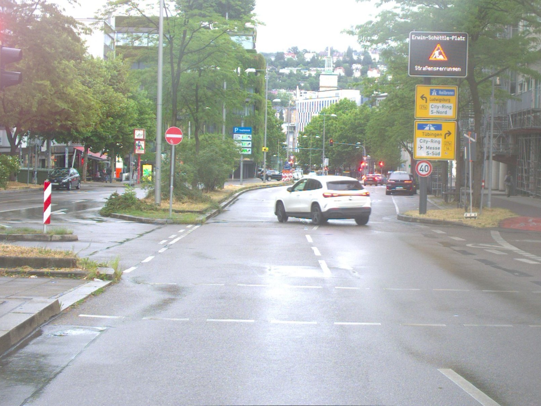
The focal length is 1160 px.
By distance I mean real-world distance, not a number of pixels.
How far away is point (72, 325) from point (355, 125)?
3064 centimetres

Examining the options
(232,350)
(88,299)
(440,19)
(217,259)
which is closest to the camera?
(232,350)

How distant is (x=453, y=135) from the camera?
4158cm

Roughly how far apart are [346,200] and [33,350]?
2657cm

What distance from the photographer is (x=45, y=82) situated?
233 feet

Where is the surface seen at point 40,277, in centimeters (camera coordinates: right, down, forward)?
(-329, 106, 1663)

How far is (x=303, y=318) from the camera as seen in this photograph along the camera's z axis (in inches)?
520

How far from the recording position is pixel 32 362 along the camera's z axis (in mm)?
9854

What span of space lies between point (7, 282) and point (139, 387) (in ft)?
26.0

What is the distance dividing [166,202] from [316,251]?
18424 mm

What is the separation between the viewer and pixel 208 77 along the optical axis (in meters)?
56.5

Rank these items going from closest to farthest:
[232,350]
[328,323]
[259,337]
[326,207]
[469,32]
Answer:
1. [232,350]
2. [259,337]
3. [328,323]
4. [326,207]
5. [469,32]

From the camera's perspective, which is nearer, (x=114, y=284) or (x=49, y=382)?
(x=49, y=382)

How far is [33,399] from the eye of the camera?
8.23m

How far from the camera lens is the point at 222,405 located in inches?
313

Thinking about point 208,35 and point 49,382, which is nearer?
point 49,382

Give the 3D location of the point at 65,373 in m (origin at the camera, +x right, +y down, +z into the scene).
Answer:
(-1.62, 1.33, 9.18)

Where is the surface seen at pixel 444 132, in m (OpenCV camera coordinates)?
(6.27, -2.52, 41.59)

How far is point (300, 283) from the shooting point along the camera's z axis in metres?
17.2

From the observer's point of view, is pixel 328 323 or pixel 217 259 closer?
pixel 328 323

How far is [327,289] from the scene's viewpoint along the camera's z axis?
53.9 feet

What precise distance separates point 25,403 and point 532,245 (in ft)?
72.3

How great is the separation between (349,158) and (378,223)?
16.6 ft
